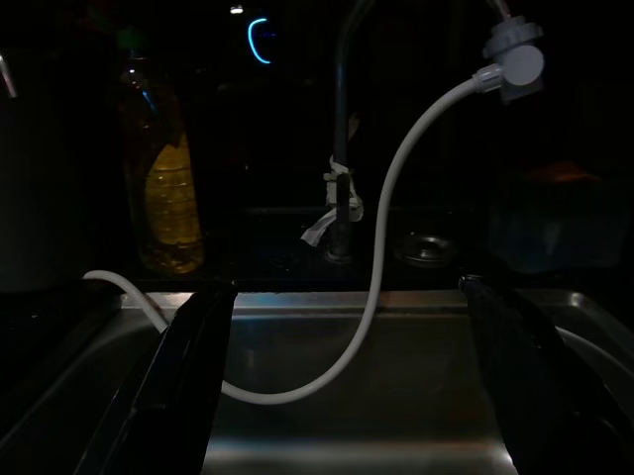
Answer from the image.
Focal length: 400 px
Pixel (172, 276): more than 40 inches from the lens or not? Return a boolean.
false
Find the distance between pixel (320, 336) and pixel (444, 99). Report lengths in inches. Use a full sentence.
Between pixel (320, 336) and pixel (444, 99), the distance is 10.5 inches.
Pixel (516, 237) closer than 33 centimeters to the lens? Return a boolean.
false
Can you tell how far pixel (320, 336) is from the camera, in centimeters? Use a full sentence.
The camera sees pixel (320, 336) at a depth of 43.4 centimeters.
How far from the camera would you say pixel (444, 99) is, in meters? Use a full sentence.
Along the camera's viewing axis, pixel (444, 99) is 0.318 meters out.
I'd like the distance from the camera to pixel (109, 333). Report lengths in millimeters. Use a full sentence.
The z-distance from the camera to pixel (109, 333) is 407 millimeters.
